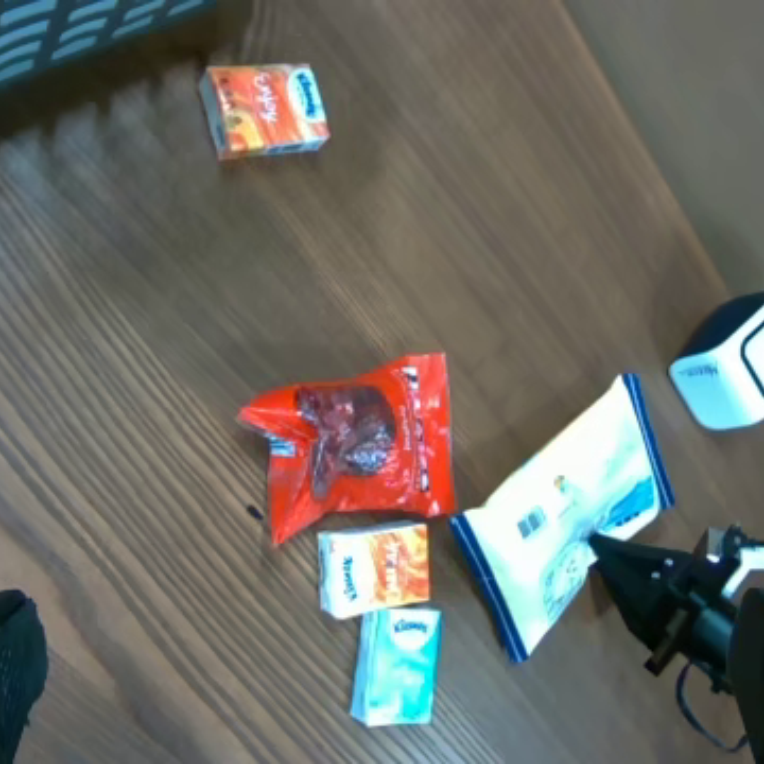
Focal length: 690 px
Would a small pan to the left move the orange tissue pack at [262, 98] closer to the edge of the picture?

No

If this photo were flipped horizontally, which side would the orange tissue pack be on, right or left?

Right

